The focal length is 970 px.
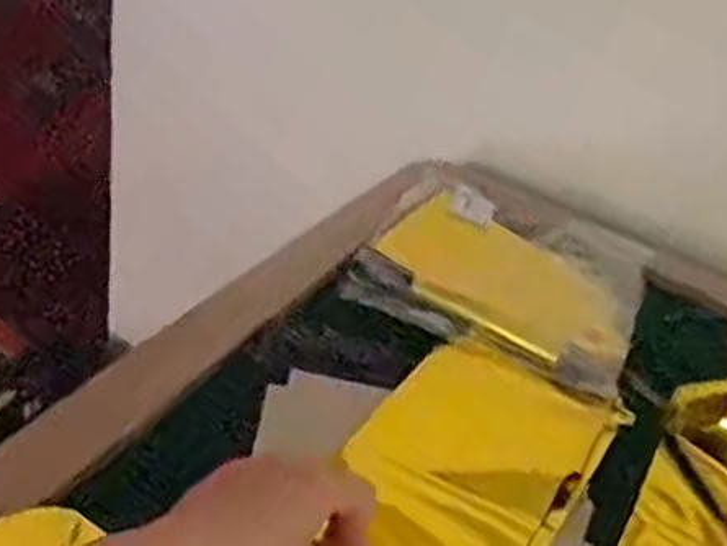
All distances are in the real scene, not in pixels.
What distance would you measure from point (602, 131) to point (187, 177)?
0.373 m

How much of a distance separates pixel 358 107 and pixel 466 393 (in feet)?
0.753

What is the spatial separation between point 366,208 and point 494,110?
0.432 ft

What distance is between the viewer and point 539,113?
811 mm

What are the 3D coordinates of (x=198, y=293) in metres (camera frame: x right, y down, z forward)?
(-0.119, 0.015, 0.692)

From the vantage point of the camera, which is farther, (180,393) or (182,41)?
(180,393)

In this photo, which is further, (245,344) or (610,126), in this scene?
(610,126)

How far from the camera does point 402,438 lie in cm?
63.2

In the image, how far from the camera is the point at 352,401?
0.664m

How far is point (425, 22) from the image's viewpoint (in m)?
0.734

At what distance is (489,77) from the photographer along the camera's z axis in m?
0.784

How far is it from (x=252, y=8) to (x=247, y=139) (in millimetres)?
90

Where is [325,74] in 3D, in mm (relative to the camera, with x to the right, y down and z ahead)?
(-27, -142, 692)

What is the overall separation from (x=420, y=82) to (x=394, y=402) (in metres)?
0.259

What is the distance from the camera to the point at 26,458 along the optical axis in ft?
1.909

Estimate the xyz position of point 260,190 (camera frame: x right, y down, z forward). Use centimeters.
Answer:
(-7.4, -6.0, 69.8)

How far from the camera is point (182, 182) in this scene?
0.645 meters

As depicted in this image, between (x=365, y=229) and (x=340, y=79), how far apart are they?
0.476 ft

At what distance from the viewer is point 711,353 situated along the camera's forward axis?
2.654 ft

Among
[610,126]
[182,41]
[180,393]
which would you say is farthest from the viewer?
[610,126]

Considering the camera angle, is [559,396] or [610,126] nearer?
[559,396]

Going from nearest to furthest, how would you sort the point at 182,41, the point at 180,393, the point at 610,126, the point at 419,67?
the point at 182,41
the point at 180,393
the point at 419,67
the point at 610,126

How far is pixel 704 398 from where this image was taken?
0.701 m
